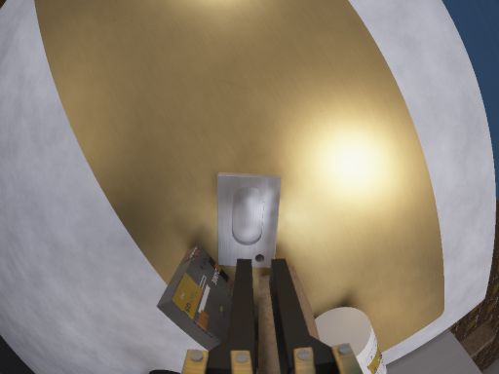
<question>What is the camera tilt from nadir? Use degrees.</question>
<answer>14</answer>
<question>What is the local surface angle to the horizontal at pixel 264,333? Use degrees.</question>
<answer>90</answer>
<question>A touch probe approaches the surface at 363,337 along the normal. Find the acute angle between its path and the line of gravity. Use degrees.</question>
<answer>89</answer>
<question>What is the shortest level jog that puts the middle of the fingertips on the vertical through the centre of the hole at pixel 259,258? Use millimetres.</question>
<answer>13</answer>
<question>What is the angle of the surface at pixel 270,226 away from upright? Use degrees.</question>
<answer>90</answer>
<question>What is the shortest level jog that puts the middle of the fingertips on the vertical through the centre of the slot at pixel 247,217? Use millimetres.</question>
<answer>22</answer>
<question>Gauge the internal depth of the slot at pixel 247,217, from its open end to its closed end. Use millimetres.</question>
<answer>5</answer>
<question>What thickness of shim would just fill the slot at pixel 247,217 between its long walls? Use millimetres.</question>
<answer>21</answer>
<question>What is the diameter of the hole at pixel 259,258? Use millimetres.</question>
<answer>7</answer>
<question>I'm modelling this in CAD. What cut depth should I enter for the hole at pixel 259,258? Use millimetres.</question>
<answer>7</answer>
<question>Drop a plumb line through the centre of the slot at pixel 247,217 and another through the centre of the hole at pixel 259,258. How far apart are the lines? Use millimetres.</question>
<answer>34</answer>
